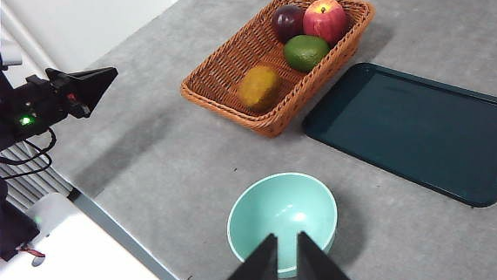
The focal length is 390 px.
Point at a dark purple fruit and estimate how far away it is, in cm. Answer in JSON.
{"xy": [289, 17], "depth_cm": 63.6}
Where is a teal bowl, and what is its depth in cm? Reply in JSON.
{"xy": [285, 204], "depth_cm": 46.1}
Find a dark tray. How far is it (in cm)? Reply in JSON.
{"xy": [459, 141], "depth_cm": 48.4}
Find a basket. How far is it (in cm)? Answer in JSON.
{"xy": [254, 45], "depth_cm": 66.8}
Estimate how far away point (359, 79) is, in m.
0.60
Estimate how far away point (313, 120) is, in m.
0.57
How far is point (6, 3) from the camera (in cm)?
122.2
